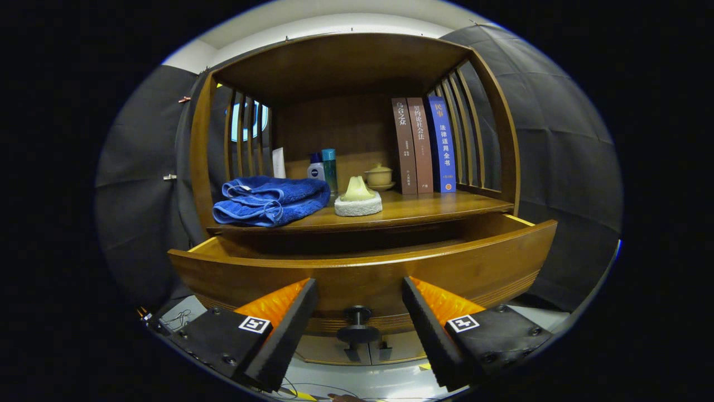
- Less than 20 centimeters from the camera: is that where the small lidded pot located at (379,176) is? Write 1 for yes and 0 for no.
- 0
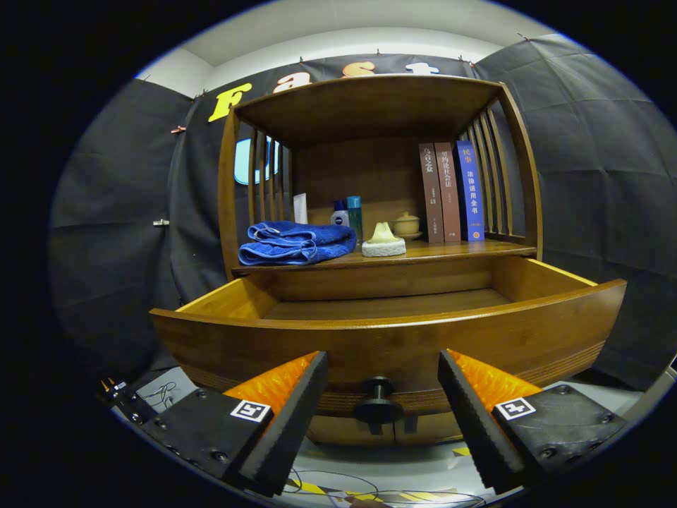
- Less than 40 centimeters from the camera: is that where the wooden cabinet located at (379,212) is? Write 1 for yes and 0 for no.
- 0
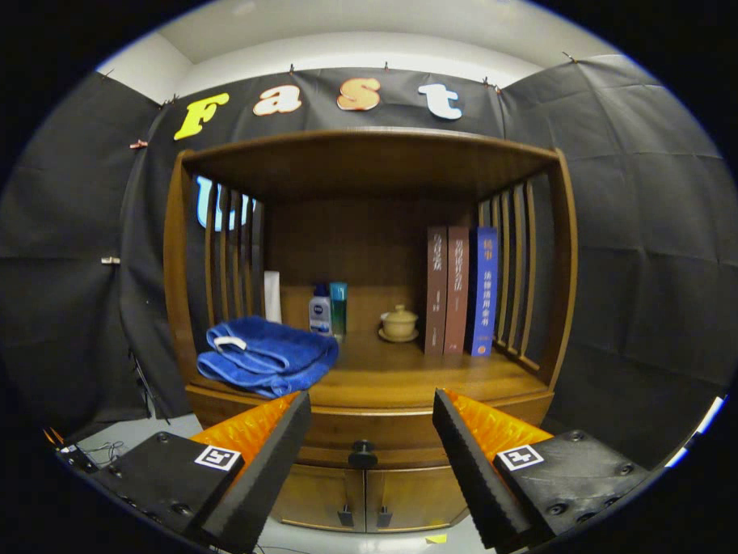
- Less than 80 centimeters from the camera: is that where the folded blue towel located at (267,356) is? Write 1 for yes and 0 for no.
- 1
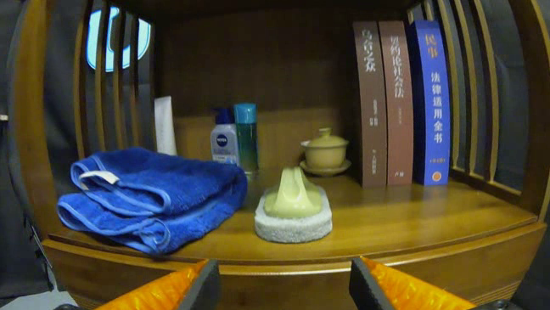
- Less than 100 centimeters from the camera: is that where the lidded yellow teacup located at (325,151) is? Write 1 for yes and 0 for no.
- 1
